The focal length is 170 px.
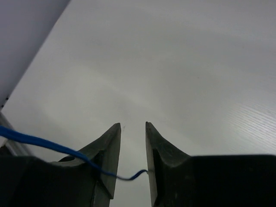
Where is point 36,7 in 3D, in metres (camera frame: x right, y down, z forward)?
(-0.338, -0.322, 0.555)

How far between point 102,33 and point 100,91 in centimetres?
17.0

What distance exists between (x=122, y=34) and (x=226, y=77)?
0.869 ft

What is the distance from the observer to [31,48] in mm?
591

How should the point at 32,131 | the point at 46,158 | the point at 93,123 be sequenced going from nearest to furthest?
the point at 93,123 < the point at 46,158 < the point at 32,131

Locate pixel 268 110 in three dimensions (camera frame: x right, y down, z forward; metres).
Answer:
(0.196, 0.008, 0.254)

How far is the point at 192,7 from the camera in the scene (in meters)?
0.362

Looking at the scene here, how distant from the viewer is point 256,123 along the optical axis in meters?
0.255

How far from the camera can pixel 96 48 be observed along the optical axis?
0.447m

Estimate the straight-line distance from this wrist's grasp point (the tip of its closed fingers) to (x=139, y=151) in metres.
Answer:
0.181

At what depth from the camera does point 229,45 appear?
30.7cm

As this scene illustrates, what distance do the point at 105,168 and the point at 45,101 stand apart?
1.500 feet

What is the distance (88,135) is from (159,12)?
1.073 ft

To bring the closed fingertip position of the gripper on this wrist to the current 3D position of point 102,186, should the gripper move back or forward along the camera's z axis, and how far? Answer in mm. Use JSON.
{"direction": "back", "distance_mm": 72}

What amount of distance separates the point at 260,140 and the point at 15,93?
65.1 centimetres

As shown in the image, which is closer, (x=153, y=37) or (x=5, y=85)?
(x=153, y=37)

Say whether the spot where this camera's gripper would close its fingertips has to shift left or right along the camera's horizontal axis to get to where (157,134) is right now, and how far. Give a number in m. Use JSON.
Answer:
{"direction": "right", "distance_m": 0.017}

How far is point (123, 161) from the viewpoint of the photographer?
0.323 m

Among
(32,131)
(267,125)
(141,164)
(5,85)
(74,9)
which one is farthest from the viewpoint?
(5,85)

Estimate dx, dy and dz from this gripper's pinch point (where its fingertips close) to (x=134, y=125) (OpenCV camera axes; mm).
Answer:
(-5, 22, 188)

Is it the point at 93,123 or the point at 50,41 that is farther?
the point at 50,41

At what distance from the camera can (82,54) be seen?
0.461 meters

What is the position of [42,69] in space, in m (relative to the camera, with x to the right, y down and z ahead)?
(-0.294, -0.107, 0.516)

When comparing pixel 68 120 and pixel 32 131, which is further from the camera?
pixel 32 131

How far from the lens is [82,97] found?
0.415 metres

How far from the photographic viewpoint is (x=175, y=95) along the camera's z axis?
0.321 m

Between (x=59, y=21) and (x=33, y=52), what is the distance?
149 mm
